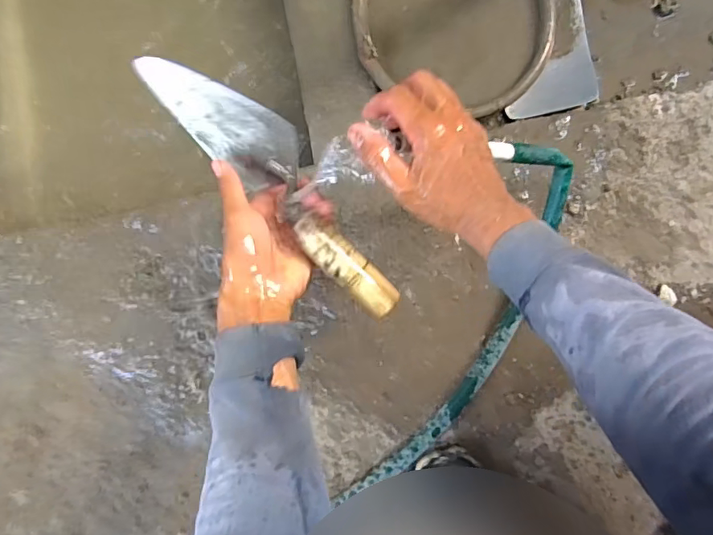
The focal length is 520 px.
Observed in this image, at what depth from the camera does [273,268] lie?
48.8 centimetres

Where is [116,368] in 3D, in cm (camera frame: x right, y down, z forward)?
(-30.0, 12.6, 70.8)

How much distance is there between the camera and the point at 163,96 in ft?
1.632

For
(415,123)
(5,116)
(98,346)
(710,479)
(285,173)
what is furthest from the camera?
(5,116)

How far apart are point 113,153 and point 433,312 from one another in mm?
588

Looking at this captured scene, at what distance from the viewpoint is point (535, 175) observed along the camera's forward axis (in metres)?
0.613

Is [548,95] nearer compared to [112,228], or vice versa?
[112,228]

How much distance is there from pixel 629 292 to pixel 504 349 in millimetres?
265

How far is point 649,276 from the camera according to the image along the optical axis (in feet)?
1.918

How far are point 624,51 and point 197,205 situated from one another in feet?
2.403

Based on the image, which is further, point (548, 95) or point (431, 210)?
point (548, 95)

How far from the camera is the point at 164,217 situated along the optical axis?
71.3 centimetres

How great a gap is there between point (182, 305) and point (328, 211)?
11.39 inches

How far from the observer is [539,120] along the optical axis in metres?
0.620

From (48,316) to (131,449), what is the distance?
0.209m

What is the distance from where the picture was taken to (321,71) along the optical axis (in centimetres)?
71.8

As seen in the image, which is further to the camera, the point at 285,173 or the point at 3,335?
the point at 3,335

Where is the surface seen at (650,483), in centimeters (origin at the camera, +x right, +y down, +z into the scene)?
(18.6, 13.6, 31.8)

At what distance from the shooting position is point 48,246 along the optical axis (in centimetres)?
75.1

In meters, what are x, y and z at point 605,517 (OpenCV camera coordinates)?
(0.286, 0.285, 0.582)

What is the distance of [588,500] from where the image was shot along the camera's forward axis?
58.9 cm

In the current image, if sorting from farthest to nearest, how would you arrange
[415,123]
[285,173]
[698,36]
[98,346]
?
[698,36] → [98,346] → [285,173] → [415,123]

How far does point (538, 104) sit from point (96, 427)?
0.799m
